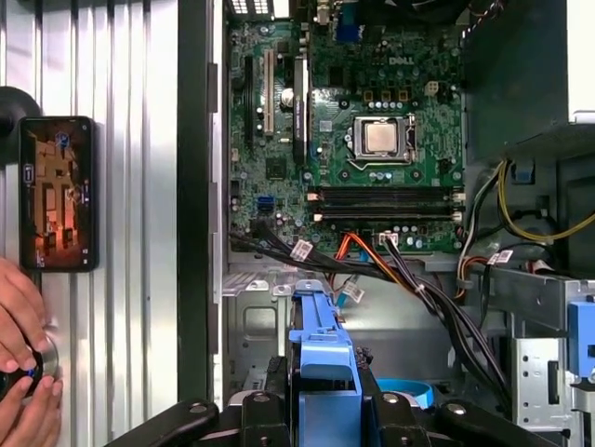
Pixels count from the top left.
How far from the camera would you say the surface at (40, 358) is in centimetres? 37.9 centimetres
Based on this photo, what's the distance between the surface at (421, 34) and the surface at (33, 337) in centimetres? 51.1 centimetres
Tell me whether the surface at (229, 137) is closer to the camera than the surface at (558, 279). Answer yes or no. no
Range to the surface at (187, 348) in centimetres? 22.4 centimetres
Roughly how much farther back than the surface at (398, 431) is the surface at (421, 34) in centimetres? 29.4 centimetres
